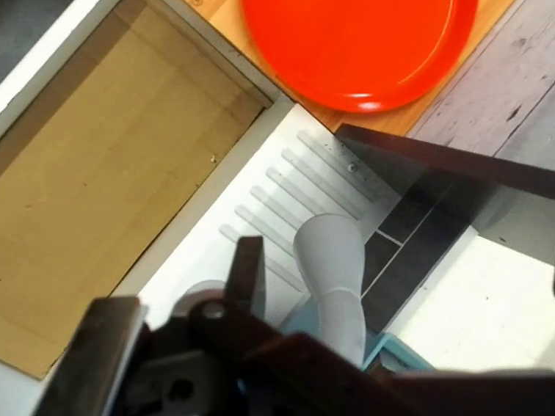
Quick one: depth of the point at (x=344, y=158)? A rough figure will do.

Roughly 41 cm from the viewpoint.

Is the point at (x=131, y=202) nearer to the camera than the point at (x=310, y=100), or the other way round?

Closer: the point at (x=310, y=100)

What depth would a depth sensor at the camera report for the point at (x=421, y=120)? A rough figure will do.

41 cm or so.

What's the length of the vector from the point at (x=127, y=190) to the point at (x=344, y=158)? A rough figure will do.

Around 19 cm.

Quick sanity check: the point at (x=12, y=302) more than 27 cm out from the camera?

yes

